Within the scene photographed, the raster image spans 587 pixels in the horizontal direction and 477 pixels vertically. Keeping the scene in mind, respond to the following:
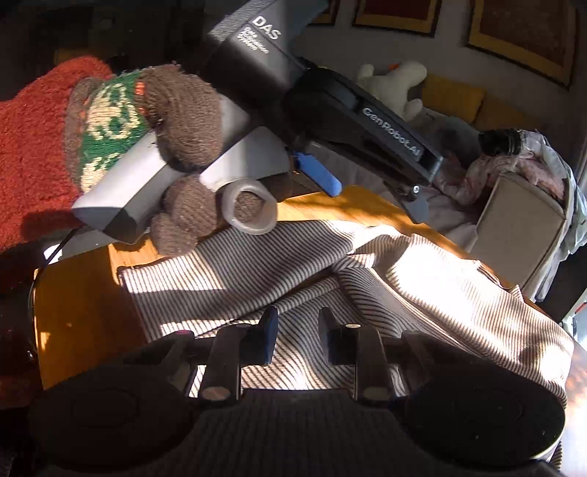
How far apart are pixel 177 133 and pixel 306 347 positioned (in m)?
0.162

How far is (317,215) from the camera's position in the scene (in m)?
0.378

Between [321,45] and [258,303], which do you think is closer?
[258,303]

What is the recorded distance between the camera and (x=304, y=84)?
0.387 feet

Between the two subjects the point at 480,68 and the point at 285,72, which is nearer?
the point at 285,72

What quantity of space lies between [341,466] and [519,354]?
0.259 metres

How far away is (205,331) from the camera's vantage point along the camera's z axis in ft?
0.598

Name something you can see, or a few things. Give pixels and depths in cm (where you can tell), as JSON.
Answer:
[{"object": "garment", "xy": [403, 285], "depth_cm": 25.4}, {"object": "brown knit glove", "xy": [183, 106], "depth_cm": 10.8}, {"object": "red sleeve", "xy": [33, 127]}]

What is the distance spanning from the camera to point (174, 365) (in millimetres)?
67

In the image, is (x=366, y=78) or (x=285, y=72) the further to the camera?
(x=366, y=78)

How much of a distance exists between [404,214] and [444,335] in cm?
27.5

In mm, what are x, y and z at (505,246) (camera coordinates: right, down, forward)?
(588, -9, 608)

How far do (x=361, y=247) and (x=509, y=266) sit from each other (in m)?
0.631

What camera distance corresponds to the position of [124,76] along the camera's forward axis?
108 mm

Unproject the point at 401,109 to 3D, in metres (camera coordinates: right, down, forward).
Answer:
(0.545, -0.727, 1.215)

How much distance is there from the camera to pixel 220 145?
0.125 m

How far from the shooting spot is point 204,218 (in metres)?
0.135

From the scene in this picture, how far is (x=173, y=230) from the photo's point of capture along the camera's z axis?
0.129 m
